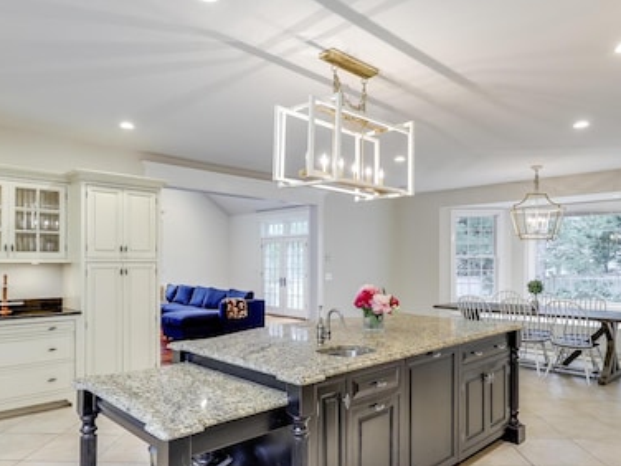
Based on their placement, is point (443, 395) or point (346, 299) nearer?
point (443, 395)

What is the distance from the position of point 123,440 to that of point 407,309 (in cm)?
576

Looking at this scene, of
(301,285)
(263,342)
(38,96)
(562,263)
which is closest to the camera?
(263,342)

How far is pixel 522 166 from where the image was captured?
6.01m

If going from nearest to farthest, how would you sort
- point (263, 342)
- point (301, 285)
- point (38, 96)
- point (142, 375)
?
point (142, 375), point (263, 342), point (38, 96), point (301, 285)

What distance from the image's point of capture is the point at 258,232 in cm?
1146

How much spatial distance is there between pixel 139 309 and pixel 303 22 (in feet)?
11.2

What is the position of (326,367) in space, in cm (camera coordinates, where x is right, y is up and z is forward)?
(7, -61, 204)

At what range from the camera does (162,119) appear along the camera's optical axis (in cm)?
415

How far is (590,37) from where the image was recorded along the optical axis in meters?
2.61

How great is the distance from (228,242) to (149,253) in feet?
23.6

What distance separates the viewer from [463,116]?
4029mm

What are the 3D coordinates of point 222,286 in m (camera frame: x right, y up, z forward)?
(-2.28, -1.41, 11.79)

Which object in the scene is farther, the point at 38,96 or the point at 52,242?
the point at 52,242

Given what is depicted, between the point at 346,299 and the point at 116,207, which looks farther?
the point at 346,299

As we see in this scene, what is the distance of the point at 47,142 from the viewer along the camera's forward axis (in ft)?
15.2

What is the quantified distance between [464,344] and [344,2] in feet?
6.99

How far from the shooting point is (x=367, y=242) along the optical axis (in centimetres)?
805

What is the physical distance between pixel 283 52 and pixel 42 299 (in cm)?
344

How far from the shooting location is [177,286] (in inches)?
367

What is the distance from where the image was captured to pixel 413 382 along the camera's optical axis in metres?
2.55

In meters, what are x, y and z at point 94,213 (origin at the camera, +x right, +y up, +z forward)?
(-2.08, 0.17, 4.46)

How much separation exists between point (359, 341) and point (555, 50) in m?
2.08
